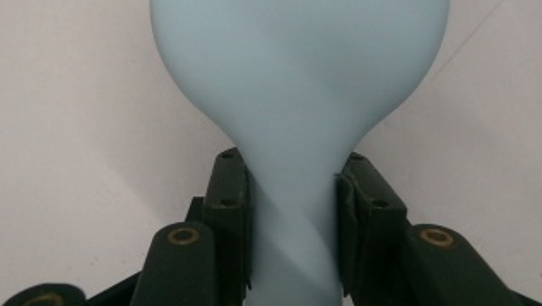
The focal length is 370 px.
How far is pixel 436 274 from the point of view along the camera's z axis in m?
0.061

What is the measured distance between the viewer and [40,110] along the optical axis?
0.544ft

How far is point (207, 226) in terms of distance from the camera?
74 mm

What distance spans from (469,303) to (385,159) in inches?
3.91

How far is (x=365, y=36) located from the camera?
0.268 ft

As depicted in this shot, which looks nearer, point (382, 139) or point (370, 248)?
point (370, 248)

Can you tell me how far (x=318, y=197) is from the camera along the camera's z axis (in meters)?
0.089

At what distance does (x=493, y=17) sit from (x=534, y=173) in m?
0.072

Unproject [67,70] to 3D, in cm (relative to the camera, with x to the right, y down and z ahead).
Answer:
(-9.5, -3.8, 17.2)

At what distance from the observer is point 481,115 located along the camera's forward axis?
15.5 cm

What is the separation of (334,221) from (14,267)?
0.439 feet

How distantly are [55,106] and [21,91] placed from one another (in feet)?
0.066

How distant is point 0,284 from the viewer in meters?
0.142

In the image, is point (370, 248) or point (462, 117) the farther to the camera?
point (462, 117)

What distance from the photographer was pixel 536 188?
144mm

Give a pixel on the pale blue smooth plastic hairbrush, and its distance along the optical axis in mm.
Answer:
(300, 74), 84 mm

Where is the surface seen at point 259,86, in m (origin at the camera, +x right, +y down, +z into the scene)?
(-0.003, -0.015, 0.085)

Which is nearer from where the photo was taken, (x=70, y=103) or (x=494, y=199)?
(x=494, y=199)
